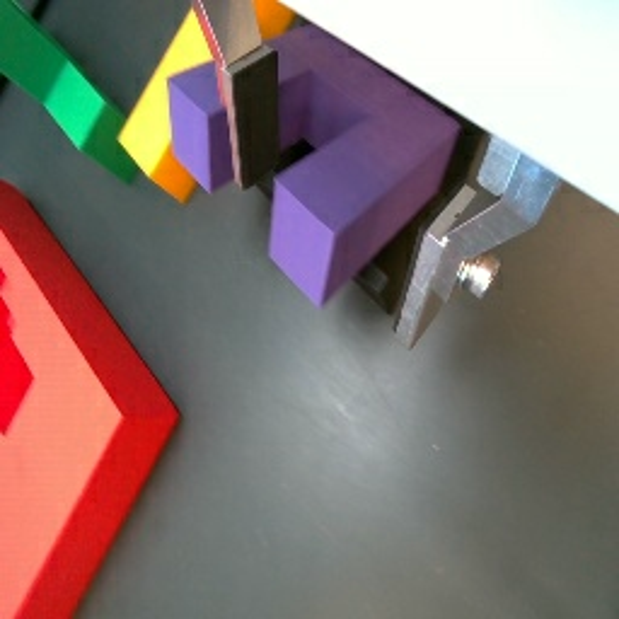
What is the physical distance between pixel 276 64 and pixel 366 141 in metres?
0.044

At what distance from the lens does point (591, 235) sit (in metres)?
0.188

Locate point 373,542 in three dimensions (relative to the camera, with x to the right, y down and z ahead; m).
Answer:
(0.038, 0.093, 0.202)

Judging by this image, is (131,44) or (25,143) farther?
(25,143)

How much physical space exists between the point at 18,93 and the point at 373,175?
37.6cm

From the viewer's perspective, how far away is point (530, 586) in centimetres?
17.7

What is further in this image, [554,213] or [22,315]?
[22,315]

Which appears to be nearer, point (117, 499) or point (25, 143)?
point (117, 499)

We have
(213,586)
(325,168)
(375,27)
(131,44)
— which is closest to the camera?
(375,27)

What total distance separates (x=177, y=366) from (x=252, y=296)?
64mm

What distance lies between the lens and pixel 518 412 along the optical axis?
0.188 meters

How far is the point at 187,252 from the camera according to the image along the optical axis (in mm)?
266

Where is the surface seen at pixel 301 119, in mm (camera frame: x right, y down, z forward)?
(-1, -78, 205)

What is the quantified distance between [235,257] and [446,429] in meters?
0.151

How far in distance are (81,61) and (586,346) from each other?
0.407 m

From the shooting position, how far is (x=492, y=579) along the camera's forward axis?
7.17 inches

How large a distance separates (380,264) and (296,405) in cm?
7.9

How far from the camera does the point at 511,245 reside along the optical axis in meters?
0.199

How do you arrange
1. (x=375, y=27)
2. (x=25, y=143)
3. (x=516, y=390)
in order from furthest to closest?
(x=25, y=143) → (x=516, y=390) → (x=375, y=27)

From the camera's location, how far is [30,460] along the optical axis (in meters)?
0.217

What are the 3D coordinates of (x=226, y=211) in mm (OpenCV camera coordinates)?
(-52, -52, 260)

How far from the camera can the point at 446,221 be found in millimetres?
108

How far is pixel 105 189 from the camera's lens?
11.83 inches
